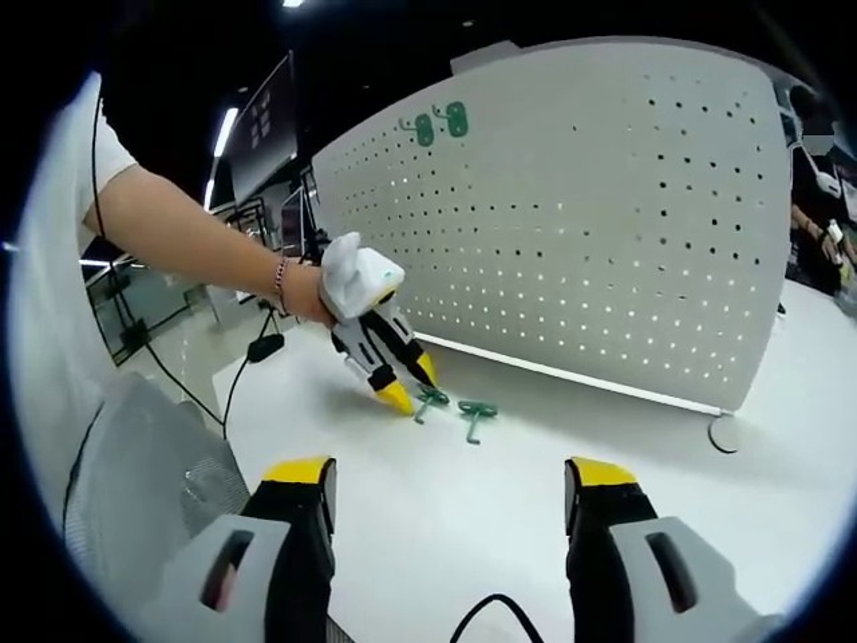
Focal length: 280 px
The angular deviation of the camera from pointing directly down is 65 deg.
